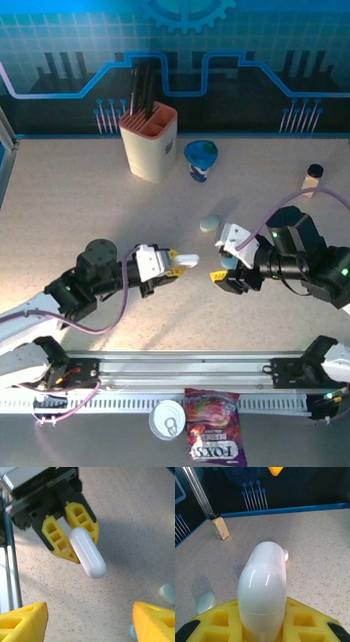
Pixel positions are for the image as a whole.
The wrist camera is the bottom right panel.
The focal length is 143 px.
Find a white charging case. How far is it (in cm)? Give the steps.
Location: (262, 587)
Edge pixels: (237, 591), (286, 591)
Size in the image = 286 - 237 = 49 px
Physical size: about 2.0 cm
Depth = focal length * physical size / size in the image = 143 * 2.0 / 49 = 5.8 cm
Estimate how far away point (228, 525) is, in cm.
67.5
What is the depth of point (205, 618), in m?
0.062
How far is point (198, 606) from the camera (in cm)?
32.6
